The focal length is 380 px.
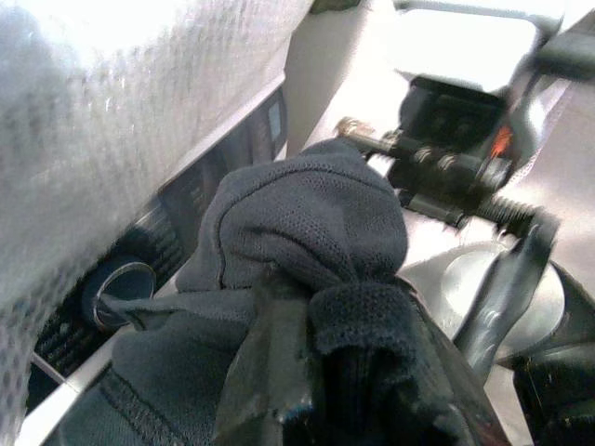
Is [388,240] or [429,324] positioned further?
[388,240]

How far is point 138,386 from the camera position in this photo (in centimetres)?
10.3

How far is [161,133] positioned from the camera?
7.92 inches

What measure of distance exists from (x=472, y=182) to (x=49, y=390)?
0.29 meters

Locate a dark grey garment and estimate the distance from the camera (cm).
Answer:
[298,232], 8.5 cm

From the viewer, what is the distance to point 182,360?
102 millimetres

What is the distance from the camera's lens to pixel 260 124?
1.322 ft

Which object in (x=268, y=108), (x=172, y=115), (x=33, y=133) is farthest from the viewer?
(x=268, y=108)

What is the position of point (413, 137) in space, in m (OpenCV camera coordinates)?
(0.042, -0.032, 0.141)

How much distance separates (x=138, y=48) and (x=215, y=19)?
57mm

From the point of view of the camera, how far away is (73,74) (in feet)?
0.42

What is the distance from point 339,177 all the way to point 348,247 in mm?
17

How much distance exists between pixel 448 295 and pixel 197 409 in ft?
0.55

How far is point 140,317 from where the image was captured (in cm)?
14.0

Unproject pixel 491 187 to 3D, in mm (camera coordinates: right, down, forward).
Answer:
(66, -12, 131)

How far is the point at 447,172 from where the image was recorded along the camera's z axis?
0.447ft

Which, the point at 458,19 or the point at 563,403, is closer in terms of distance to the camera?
the point at 458,19

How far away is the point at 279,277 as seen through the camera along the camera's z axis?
8.4 centimetres
